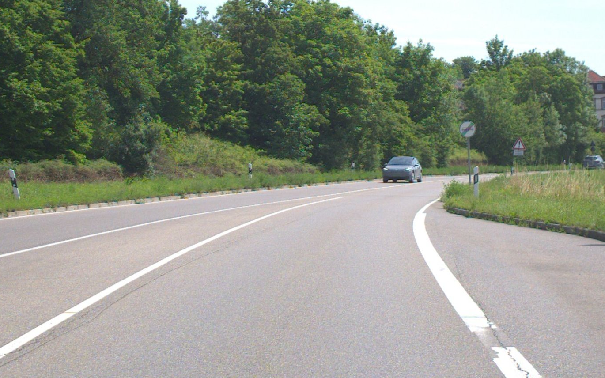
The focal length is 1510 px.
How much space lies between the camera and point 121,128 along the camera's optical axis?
231 feet

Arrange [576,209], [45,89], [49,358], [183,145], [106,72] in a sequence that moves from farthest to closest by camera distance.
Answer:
[183,145], [106,72], [45,89], [576,209], [49,358]

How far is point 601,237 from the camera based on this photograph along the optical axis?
27809 millimetres

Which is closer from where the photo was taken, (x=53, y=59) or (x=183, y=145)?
(x=53, y=59)

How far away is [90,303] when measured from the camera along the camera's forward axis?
15.7 m

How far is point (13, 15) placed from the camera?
58804 mm

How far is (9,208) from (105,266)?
1599cm

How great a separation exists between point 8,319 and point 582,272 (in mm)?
8735

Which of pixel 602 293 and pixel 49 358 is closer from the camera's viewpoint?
pixel 49 358

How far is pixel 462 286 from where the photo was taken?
17886 millimetres

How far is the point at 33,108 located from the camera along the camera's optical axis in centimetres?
5945

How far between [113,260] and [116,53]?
159 feet

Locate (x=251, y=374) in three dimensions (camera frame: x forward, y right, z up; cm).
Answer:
(1066, -36, -129)

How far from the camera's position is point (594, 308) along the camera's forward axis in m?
15.3

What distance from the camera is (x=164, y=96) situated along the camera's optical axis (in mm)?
72870

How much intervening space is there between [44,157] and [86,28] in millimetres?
6530

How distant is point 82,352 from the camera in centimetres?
1184

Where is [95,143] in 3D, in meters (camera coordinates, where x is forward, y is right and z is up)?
(65.53, -8.98, 1.94)

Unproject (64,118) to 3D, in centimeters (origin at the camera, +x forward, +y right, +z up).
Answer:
(6110, -962, 282)

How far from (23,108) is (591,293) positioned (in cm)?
4478

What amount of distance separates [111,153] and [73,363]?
195 ft

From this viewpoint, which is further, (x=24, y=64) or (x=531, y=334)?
(x=24, y=64)

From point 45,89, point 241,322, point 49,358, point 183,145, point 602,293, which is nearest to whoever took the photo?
point 49,358
